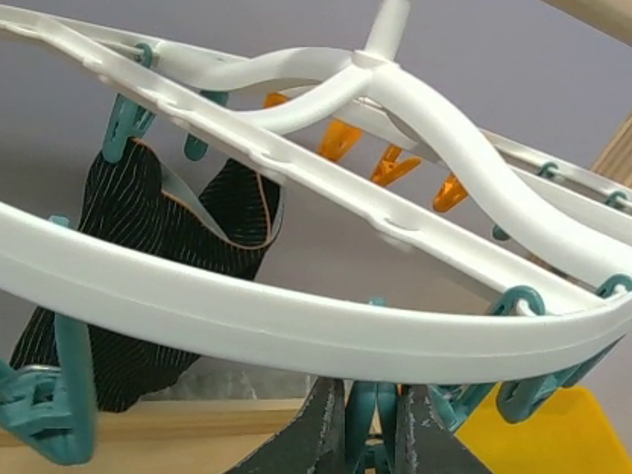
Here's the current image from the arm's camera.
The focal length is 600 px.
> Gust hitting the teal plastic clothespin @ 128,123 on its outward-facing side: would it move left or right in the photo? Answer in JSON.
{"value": "right"}
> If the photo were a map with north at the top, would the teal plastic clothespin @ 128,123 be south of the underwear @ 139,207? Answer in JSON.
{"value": "no"}
